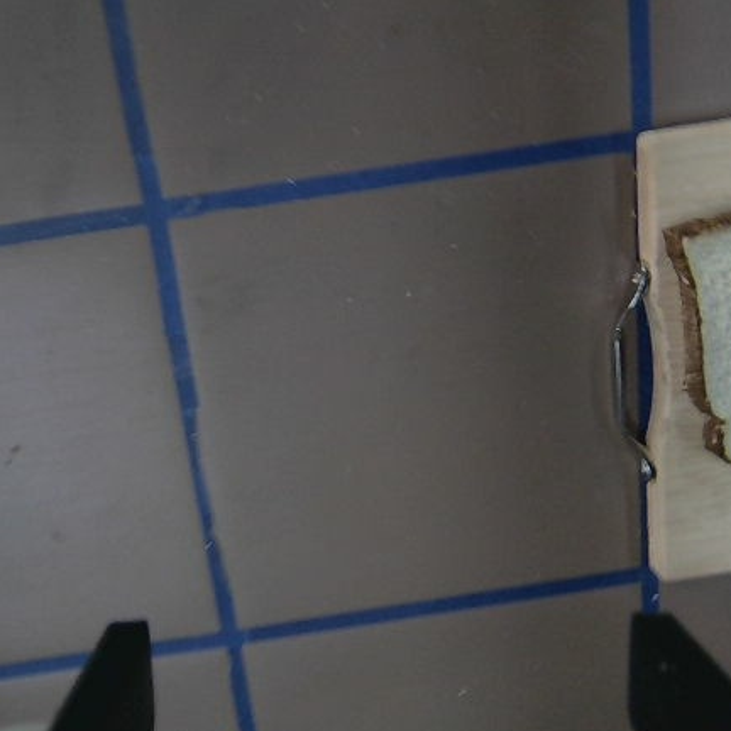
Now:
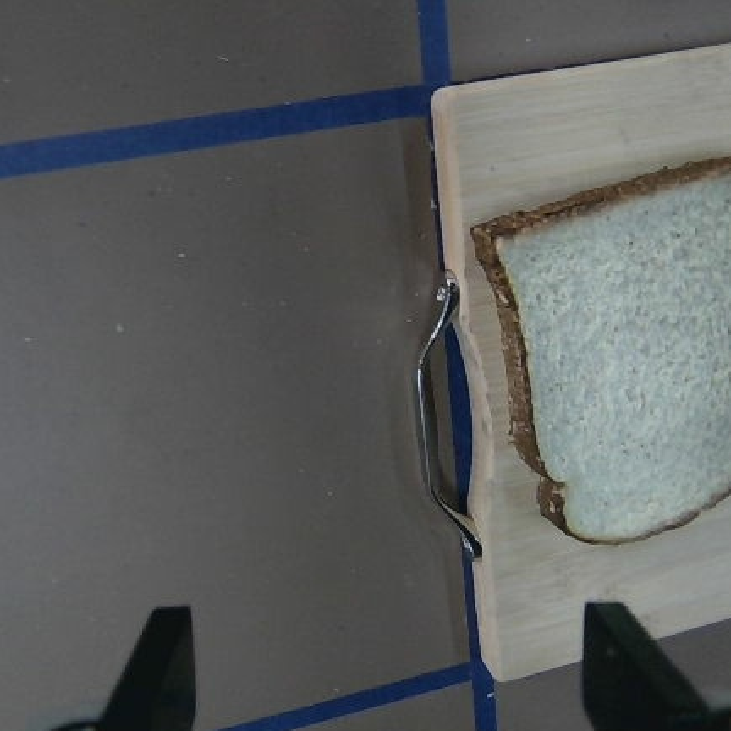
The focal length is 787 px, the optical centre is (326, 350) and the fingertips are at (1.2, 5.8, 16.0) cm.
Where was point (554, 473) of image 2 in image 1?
[717, 412]
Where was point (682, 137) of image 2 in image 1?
out of view
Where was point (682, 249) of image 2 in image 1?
out of view
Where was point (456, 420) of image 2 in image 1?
[641, 373]
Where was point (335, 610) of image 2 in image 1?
[541, 513]
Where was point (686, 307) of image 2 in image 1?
out of view
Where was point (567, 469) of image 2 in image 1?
[728, 410]
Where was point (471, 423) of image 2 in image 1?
[653, 376]
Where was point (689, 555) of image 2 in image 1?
out of view
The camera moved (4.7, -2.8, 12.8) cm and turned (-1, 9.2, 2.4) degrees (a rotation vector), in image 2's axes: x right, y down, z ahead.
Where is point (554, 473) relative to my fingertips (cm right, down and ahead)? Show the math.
In image 1: (717, 412)
Lens distortion: small
Corrected for the turn = (717, 412) rotated by (1, -9.2, -2.4) degrees = (571, 382)
Parallax in y = 382 - 473 = -91 px
Pixels from centre = 382 - 350 = 32 px
Depth = (focal length · move down - pixels from centre · move ahead) / parallax = (787 · (-2.8) - 32 · 12.8) / (-91) = (-2203.6 - 409.6) / (-91) = -2613.2 / (-91) = 28.7 cm
Right of the camera = (x - centre x) · depth / focal length = (554 - 326) · 28.7 / 787 = 8.3 cm
Down from the camera = (y - centre y) · depth / focal length = (473 - 350) · 28.7 / 787 = 4.5 cm
From the fingertips = (right, down, depth) - fingertips = (8.3, 4.5, 28.7) - (1.2, 5.8, 16.0) = (7.1, -1.3, 12.7) cm
Between the fingers? no
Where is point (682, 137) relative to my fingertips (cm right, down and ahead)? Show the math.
In image 1: out of view, so can't triangulate
Depth by eye ≈ 27.9 cm
Right of the camera = (x - centre x) · depth / focal length = (682 - 326) · 27.9 / 787 = 12.6 cm
Down from the camera = (y - centre y) · depth / focal length = (137 - 350) · 27.9 / 787 = -7.6 cm
From the fingertips = (right, down, depth) - fingertips = (12.6, -7.6, 27.9) - (1.2, 5.8, 16.0) = (11.4, -13.4, 11.9) cm
Between the fingers? no
